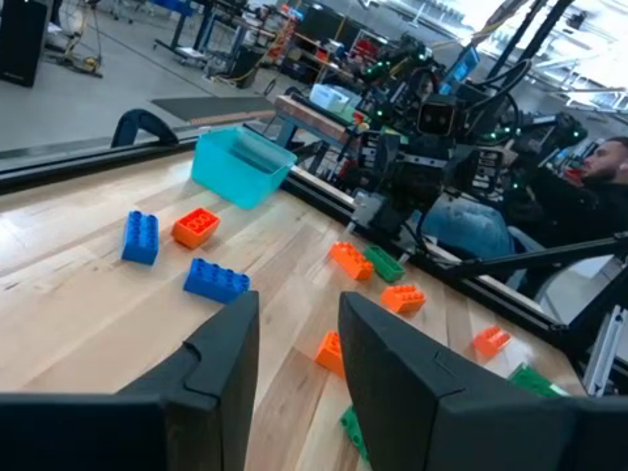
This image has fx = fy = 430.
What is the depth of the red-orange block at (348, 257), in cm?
60.6
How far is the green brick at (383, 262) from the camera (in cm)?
65.0
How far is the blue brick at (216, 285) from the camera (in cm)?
43.0
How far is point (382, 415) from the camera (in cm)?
7.8
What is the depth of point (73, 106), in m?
3.01
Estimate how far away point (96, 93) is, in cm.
344.3
